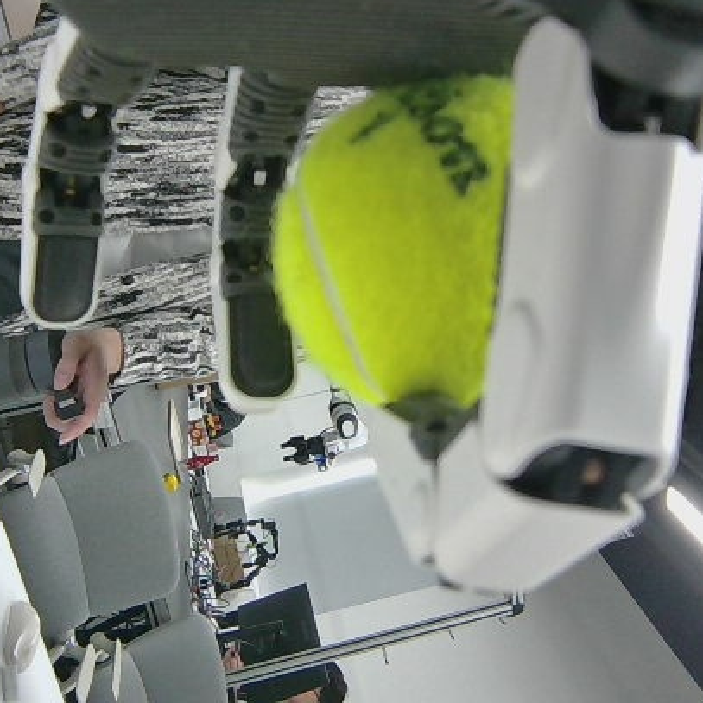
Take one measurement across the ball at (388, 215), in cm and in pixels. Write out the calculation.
Physical span ≈ 4.2 cm
Endpoints: (370, 400), (402, 86)
Span in pixels = √((402 − 370)² + (400 − 86)²) = 316 px
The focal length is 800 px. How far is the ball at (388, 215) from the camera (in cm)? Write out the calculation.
Depth = focal length × physical span ÷ span in pixels = 800 × 4.2 ÷ 316 = 10.6 cm
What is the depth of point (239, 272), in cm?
19.8
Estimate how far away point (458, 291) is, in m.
0.10
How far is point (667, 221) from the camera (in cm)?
6.9
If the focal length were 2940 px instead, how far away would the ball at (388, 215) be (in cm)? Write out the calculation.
Depth = focal length × physical span ÷ span in pixels = 2940 × 4.2 ÷ 316 = 39.1 cm
